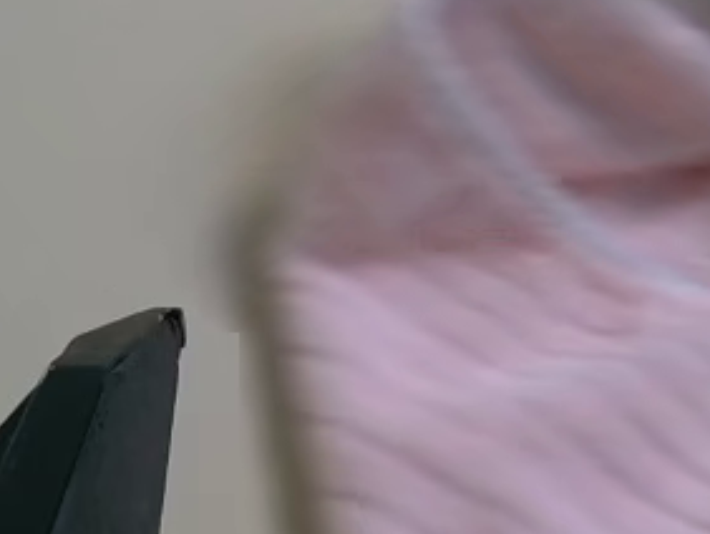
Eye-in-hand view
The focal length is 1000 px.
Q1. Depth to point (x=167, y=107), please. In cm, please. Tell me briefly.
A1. Roughly 26.7 cm.

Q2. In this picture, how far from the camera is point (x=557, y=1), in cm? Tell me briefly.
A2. Estimated at 27.2 cm.

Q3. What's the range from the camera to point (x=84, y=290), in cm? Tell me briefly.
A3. Somewhere near 22.6 cm.

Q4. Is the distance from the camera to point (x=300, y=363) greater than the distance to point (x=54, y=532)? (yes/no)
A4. Yes.

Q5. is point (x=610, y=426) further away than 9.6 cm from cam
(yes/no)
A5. Yes.

